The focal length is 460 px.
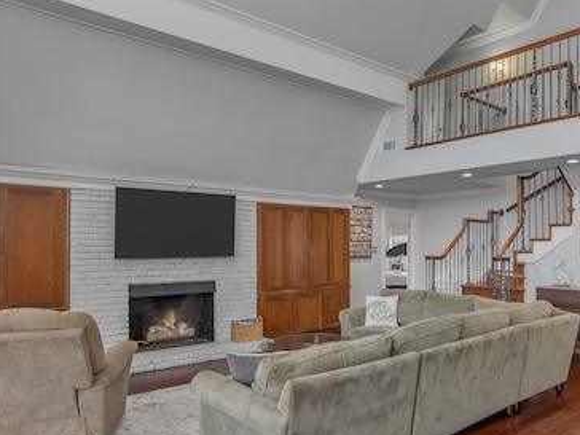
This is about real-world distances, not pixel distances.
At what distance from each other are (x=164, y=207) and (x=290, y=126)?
2.03 meters

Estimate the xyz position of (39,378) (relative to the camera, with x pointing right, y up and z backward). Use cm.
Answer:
(-158, -106, -326)

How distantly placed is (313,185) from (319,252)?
120 centimetres

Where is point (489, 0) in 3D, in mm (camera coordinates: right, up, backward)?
(2949, 3181, -6494)

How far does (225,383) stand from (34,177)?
435 centimetres

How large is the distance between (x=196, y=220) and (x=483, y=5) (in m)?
5.19

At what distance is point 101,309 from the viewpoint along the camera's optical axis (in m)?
6.29

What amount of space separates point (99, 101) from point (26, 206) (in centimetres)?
160

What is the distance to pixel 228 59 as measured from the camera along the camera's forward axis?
5.38 metres

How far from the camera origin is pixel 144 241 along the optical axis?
21.3 feet

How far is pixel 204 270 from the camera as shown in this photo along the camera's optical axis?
700 cm

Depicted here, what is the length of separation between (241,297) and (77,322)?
13.2 ft

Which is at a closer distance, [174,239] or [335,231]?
[174,239]

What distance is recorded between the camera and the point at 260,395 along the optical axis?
2.60m

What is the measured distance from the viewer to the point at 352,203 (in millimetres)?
8494

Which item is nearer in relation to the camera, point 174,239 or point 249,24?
point 249,24

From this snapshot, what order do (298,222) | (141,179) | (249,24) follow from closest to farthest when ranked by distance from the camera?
(249,24)
(141,179)
(298,222)

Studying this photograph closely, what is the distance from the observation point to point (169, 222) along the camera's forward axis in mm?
6651

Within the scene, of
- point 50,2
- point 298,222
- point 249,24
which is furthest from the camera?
point 298,222

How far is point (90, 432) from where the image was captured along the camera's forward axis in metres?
3.39

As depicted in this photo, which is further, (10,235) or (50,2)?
(10,235)

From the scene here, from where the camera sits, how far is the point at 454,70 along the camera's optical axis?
6024 millimetres

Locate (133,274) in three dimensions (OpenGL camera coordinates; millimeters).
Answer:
(-2003, -786, -6527)
